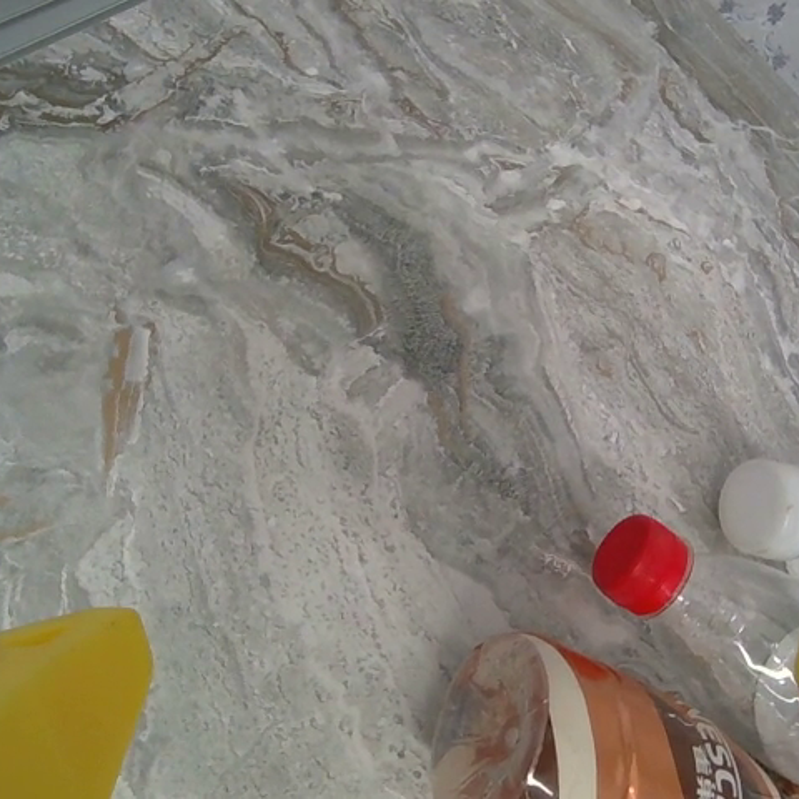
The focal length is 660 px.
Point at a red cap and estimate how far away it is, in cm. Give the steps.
Location: (643, 563)
Edges: (605, 538), (678, 593)
Size in pixels = sqrt((678 - 605)^2 + (593 - 538)^2) = 91 px
Physical size ≈ 3.1 cm
Depth = focal length * physical size / size in pixels = 660 * 3.1 / 91 = 22.5 cm
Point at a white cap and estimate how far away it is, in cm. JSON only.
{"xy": [769, 508], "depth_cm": 25.8}
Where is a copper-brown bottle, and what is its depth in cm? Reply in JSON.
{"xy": [588, 733], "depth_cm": 16.8}
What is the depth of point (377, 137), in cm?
28.5
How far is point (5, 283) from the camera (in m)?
0.207
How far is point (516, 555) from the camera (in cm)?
24.6
